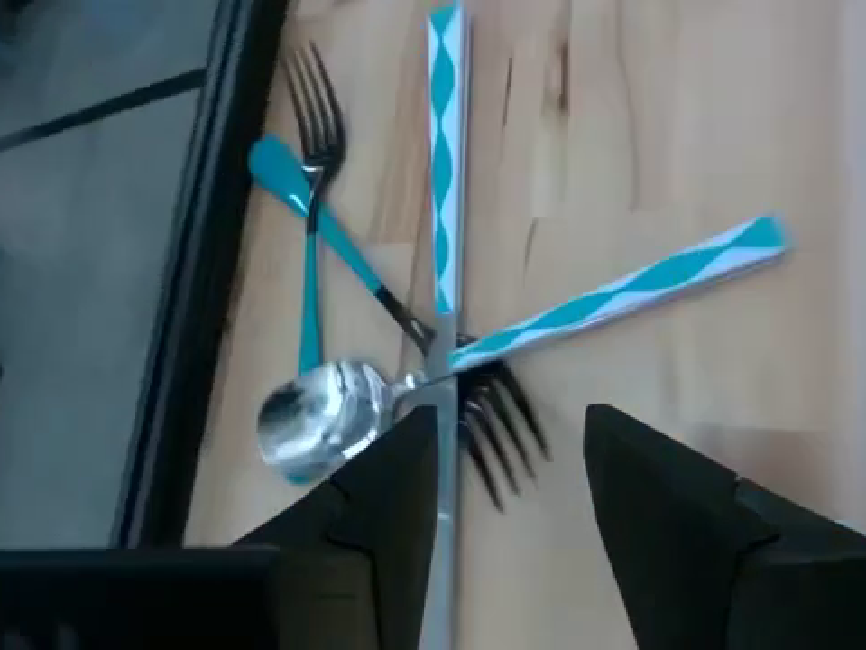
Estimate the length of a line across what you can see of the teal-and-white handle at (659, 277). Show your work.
Actual span ≈ 10.0 cm
Endpoints: (449, 356), (784, 231)
Span in the image = √((784 - 449)² + (356 - 231)²) = 358 px
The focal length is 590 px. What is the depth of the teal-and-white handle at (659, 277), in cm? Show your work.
Distance = focal length × actual span / span in the image = 590 × 10.0 / 358 = 16.5 cm
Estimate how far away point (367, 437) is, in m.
0.199
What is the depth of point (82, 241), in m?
2.064
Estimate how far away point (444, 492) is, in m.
0.184
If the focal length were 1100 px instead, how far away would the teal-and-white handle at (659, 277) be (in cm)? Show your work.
Distance = focal length × actual span / span in the image = 1100 × 10.0 / 358 = 30.7 cm
